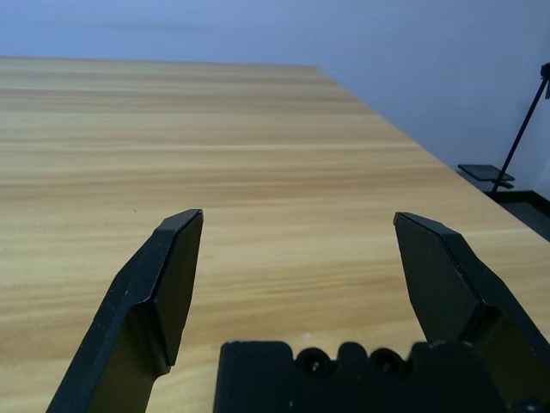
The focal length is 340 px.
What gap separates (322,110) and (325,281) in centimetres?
43.9

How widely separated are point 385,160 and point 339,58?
2.501 ft

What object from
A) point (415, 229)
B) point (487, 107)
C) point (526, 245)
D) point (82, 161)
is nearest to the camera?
point (415, 229)

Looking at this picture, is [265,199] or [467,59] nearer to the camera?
[265,199]

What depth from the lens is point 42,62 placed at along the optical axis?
0.788 m

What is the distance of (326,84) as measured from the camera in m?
0.801

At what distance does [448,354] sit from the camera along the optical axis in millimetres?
61

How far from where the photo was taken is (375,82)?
3.759ft

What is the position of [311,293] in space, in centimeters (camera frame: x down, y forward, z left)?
(6.1, 23.2, -2.9)

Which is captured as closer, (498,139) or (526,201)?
(498,139)

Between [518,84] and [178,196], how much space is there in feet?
4.844

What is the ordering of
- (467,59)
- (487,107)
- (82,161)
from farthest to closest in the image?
(487,107), (467,59), (82,161)

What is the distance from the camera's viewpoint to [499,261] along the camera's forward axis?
0.872 feet

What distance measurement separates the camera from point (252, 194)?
1.143 feet

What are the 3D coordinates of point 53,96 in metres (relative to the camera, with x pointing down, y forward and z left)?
(-0.199, 0.618, 0.397)

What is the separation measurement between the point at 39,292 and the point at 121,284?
191 millimetres

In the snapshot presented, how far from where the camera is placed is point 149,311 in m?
0.080

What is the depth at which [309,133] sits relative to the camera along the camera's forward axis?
0.509 meters

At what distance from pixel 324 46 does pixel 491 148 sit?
34.97 inches

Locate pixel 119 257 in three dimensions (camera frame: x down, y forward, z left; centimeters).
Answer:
(4.1, 26.0, 11.5)

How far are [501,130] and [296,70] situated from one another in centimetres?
98.7

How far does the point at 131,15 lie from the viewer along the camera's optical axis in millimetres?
868

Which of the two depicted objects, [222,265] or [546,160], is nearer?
[222,265]
